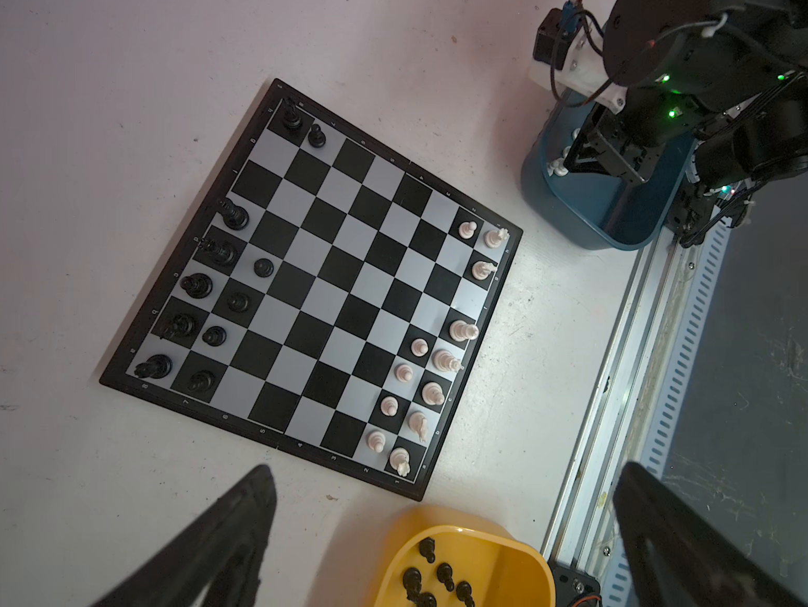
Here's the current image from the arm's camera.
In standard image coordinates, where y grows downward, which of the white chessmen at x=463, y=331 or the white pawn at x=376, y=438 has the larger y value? the white pawn
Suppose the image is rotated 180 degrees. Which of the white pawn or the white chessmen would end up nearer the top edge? the white pawn
